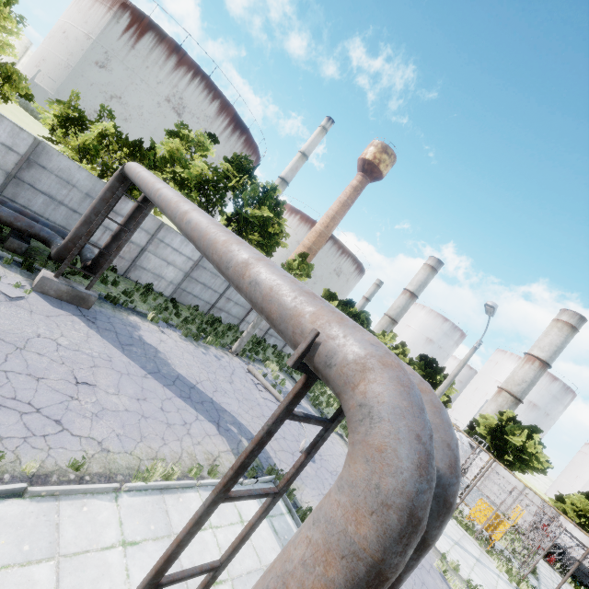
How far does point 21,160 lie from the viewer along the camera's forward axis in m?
11.8

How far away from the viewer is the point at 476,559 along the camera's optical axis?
1514cm

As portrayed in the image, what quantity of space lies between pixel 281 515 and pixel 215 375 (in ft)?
21.0

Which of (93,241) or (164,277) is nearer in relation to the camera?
(93,241)

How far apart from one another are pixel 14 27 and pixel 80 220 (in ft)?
34.2

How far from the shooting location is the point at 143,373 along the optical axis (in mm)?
9742

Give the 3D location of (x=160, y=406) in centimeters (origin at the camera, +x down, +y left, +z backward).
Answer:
(338, 404, -889)

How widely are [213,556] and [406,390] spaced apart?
6559 millimetres

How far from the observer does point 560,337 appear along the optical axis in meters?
70.4

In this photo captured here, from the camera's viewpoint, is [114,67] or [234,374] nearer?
[234,374]

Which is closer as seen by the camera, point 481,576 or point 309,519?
point 309,519

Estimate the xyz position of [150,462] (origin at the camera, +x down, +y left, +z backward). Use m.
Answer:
(3.94, 3.38, -6.91)

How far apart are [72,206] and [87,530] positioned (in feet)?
44.6

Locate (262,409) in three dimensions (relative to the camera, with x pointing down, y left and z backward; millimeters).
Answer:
(5276, 1450, -13453)

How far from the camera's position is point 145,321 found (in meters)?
13.2

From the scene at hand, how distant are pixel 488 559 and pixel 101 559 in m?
20.8

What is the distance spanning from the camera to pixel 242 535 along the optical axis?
3451 mm

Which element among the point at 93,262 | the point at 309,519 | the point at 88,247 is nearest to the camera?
the point at 309,519

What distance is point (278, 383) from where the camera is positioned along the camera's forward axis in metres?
17.9

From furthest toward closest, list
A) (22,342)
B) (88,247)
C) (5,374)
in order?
(88,247) > (22,342) > (5,374)

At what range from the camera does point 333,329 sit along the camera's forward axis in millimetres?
2447

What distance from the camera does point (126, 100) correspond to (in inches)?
2437

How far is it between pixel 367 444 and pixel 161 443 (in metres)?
7.54
